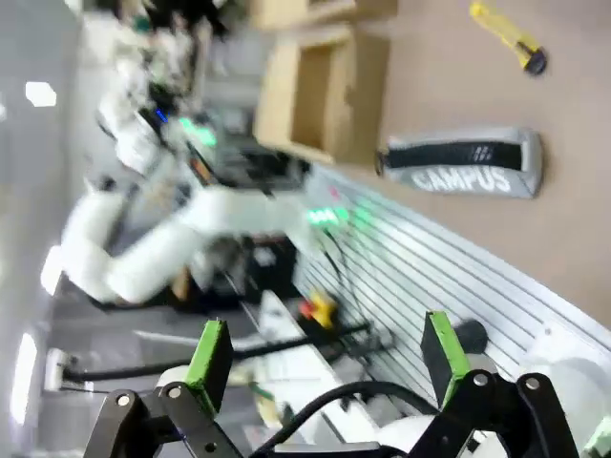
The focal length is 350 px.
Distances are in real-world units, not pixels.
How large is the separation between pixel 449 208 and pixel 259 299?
2258mm

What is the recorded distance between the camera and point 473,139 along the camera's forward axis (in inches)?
12.89

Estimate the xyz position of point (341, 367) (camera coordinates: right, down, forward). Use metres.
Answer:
(0.096, 0.354, 0.891)

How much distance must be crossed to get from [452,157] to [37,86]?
14.679ft

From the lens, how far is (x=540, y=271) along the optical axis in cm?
34.0

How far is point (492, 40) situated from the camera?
1.175 ft

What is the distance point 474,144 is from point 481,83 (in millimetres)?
135

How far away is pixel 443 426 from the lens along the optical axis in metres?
0.076

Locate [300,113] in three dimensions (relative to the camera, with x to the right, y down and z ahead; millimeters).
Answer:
(-11, -260, 703)

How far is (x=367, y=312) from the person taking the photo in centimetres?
87.7

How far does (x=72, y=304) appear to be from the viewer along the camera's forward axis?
356.1cm

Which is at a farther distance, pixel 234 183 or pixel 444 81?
pixel 234 183

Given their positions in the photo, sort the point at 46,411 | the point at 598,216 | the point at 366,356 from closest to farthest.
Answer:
the point at 598,216 < the point at 366,356 < the point at 46,411

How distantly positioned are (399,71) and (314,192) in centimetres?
53.0

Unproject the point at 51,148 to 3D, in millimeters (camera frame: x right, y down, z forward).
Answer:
(-3353, -1159, 3627)

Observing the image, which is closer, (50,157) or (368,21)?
(368,21)

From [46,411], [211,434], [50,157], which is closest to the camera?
[211,434]

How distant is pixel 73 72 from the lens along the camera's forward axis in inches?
159.86

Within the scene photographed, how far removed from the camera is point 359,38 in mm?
506

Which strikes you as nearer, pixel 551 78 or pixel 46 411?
pixel 551 78

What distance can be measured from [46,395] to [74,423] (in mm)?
425

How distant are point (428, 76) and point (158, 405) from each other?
1.741 feet

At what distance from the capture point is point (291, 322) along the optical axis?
1030 mm
